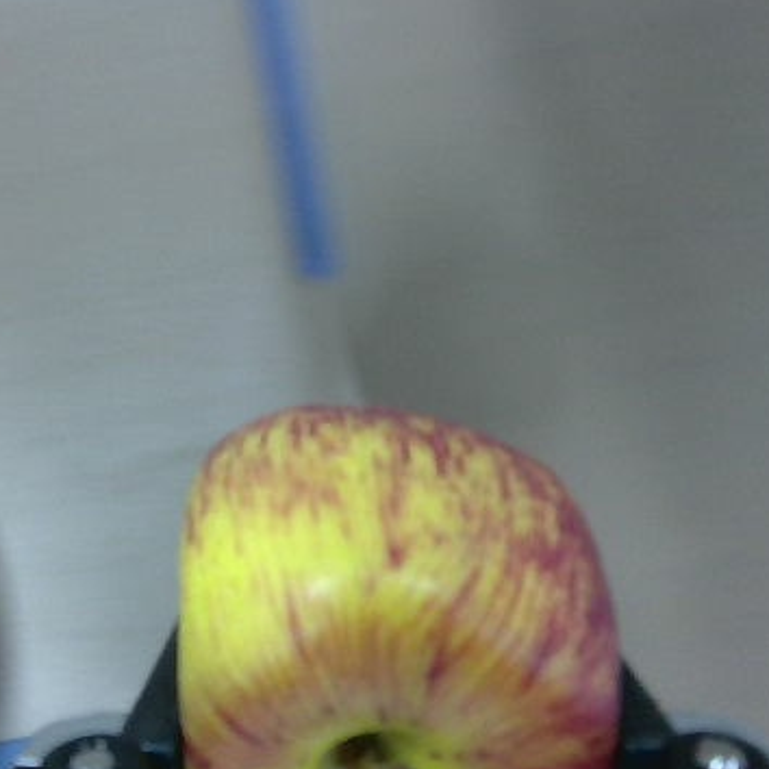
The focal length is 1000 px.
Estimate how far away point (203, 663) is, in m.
0.12
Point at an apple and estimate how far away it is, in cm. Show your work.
Location: (400, 652)
Edge pixels: (179, 632), (615, 632)
Span in pixels = 615 − 179 = 436 px
Actual span ≈ 5.2 cm
Distance from the camera = focal length × actual span / span in pixels = 1000 × 5.2 / 436 = 11.9 cm
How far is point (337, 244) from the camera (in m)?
0.29
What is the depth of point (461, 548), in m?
0.12
